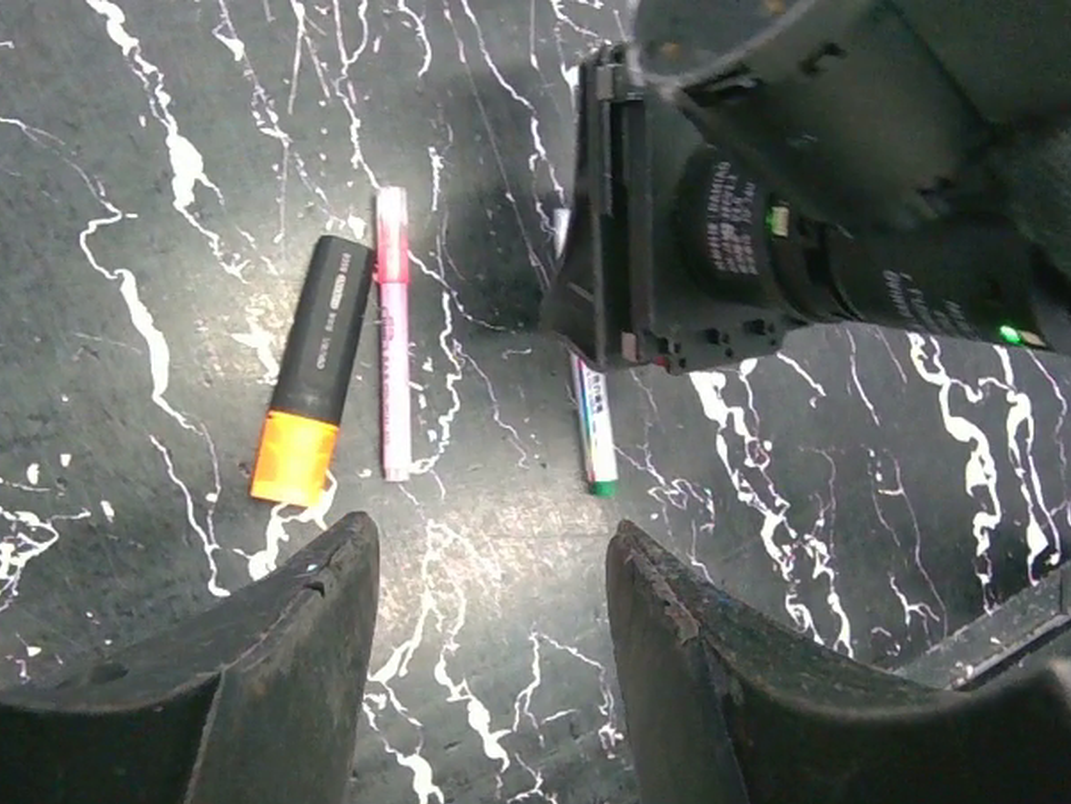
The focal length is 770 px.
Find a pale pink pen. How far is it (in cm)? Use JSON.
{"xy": [391, 218], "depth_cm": 31.2}
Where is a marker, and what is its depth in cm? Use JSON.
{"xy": [302, 423], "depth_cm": 29.4}
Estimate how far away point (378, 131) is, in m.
0.320
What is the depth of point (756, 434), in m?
0.381
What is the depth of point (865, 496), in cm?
40.4
